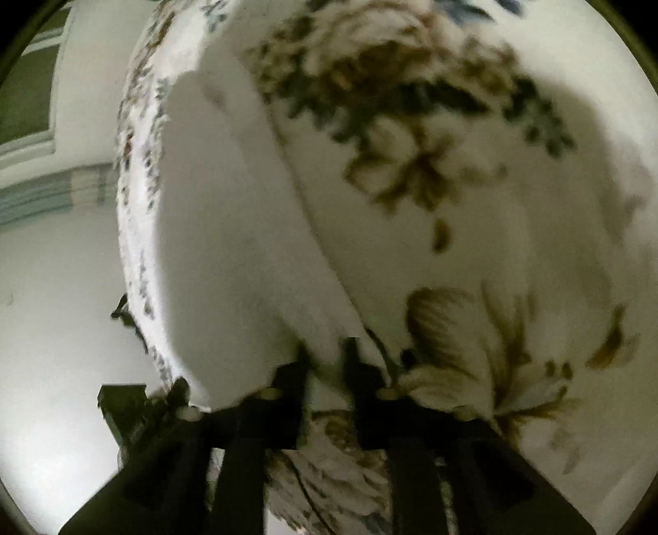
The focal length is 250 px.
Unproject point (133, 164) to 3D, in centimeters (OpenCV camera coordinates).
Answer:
(-50.1, -29.6, 46.8)

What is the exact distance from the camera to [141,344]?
1.57 metres

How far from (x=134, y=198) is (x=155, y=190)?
0.22 m

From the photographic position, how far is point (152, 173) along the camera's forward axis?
1.186ft

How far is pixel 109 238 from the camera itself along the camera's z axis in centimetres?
148.5

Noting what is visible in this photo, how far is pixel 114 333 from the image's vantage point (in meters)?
1.41

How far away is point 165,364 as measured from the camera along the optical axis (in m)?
0.61

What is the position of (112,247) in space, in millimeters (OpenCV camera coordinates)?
(-1719, -260, 1489)

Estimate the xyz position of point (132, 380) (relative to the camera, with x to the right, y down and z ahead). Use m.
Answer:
(-1.503, 0.776, 1.432)

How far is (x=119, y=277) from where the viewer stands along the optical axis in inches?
58.96

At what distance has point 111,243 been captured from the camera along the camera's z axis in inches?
58.66

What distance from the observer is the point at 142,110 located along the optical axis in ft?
1.25

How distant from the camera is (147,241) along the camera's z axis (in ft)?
1.47
